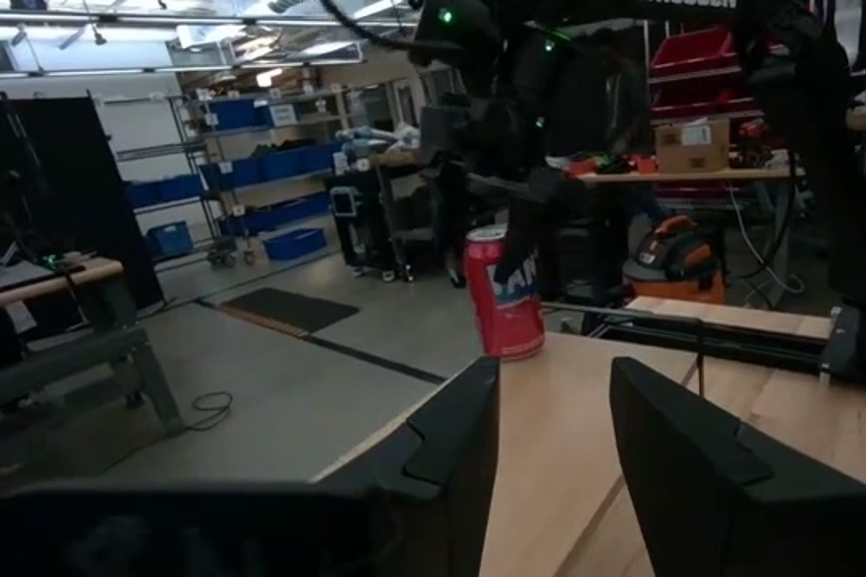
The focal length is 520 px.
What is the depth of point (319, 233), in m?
5.231
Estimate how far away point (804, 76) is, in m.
0.474
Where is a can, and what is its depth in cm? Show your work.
Position in the image: (505, 303)
Endpoints: (493, 225), (512, 358)
Apparent size = √((512 − 493)² + (358 − 225)²) = 134 px
Actual size ≈ 12.6 cm
Depth = focal length × actual size / apparent size = 520 × 12.6 / 134 = 48.9 cm
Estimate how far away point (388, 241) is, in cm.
413.2
